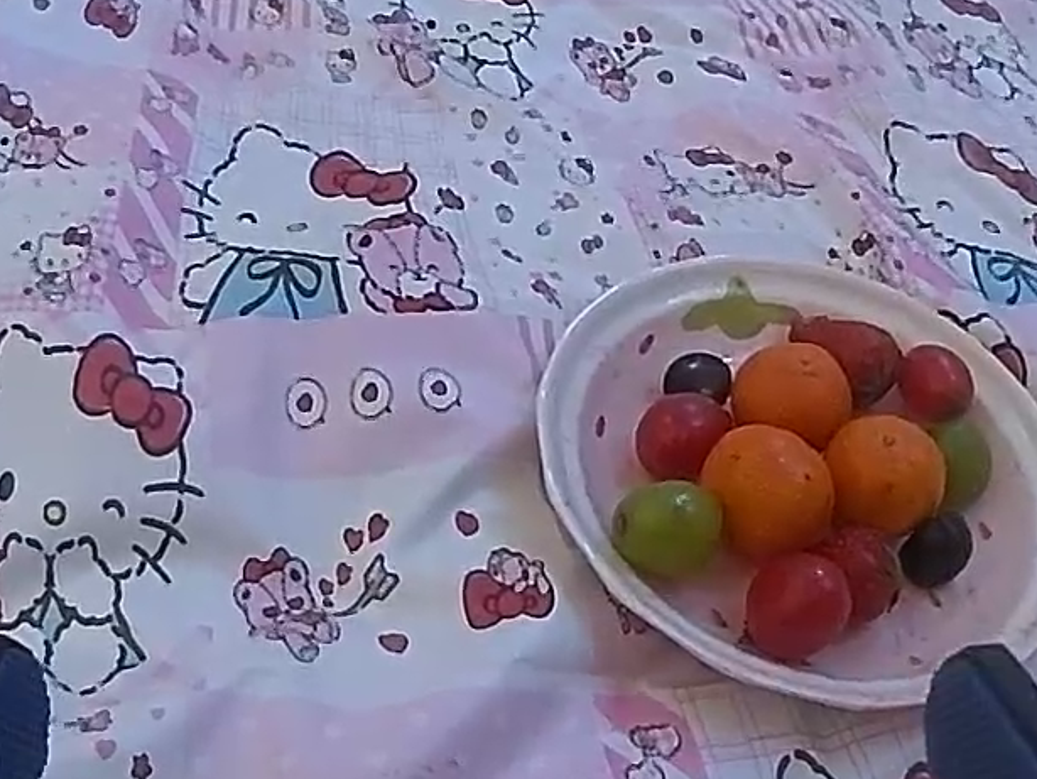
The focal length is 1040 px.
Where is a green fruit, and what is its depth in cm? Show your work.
Position in the image: (667, 528)
Endpoints: (612, 530), (720, 530)
Span in the image = 720 − 612 = 108 px
Physical span ≈ 3.3 cm
Depth = focal length × physical span / span in the image = 1040 × 3.3 / 108 = 31.8 cm
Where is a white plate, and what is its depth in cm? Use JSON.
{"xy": [612, 359], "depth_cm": 37.1}
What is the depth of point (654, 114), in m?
0.514
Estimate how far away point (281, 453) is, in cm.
32.8
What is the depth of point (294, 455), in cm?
32.9
